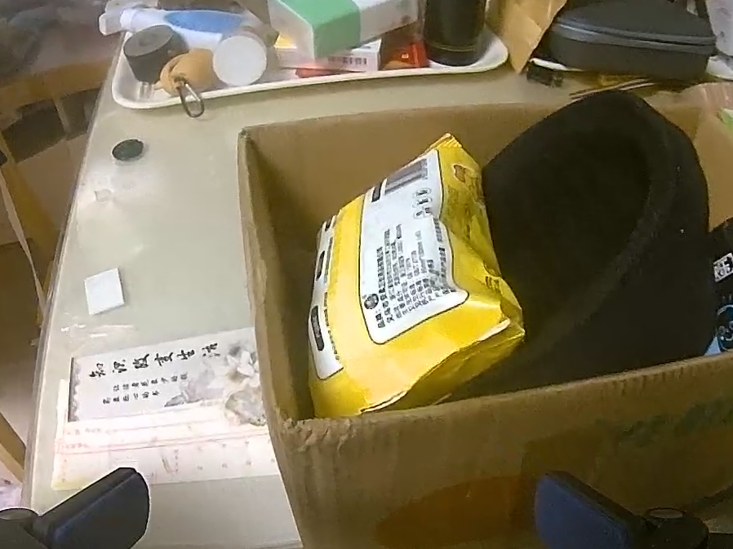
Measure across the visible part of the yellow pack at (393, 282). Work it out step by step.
Physical span ≈ 7.2 cm
Edge pixels: (310, 307), (493, 253)
Span in pixels = √((493 - 310)² + (307 - 253)²) = 191 px
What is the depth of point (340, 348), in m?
0.213
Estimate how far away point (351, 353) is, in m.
0.210
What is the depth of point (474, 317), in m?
0.189
